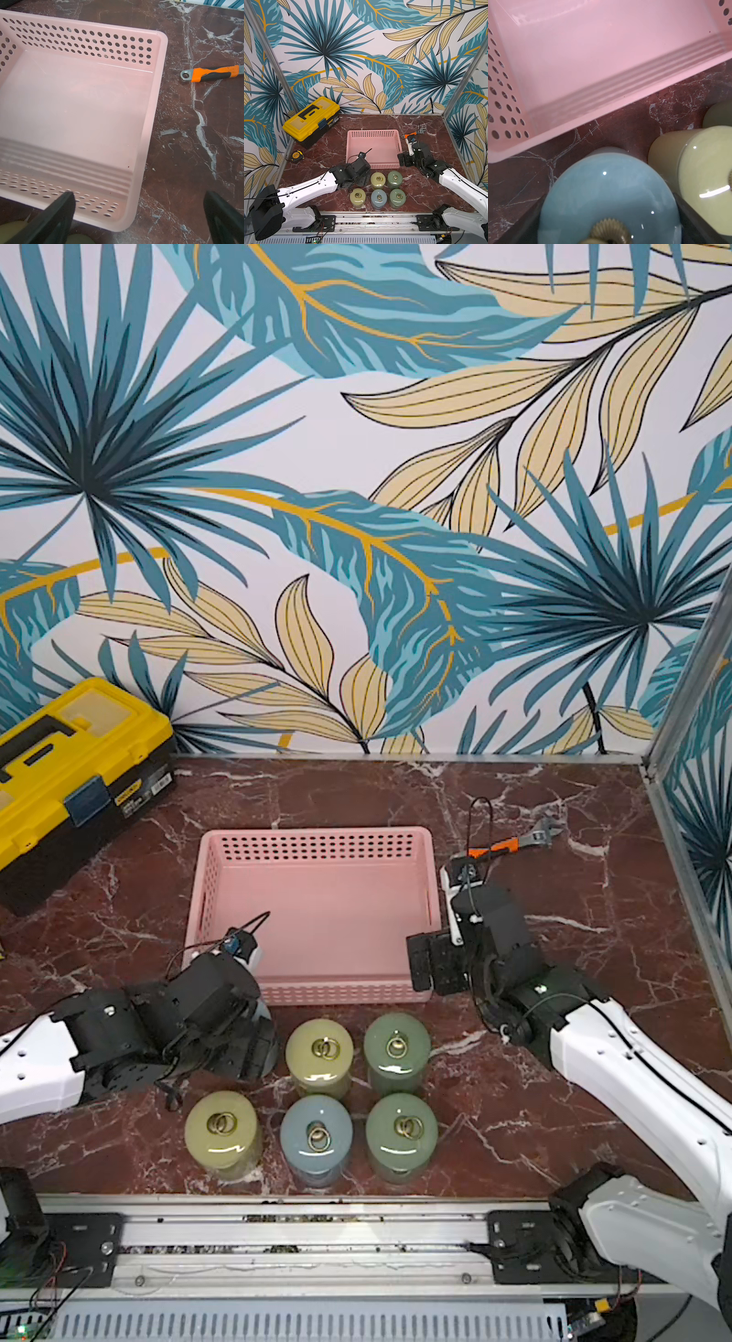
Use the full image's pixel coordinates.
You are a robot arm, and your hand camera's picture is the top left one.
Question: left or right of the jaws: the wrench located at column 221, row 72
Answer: right

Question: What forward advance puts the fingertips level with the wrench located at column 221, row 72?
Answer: about 22.2 centimetres

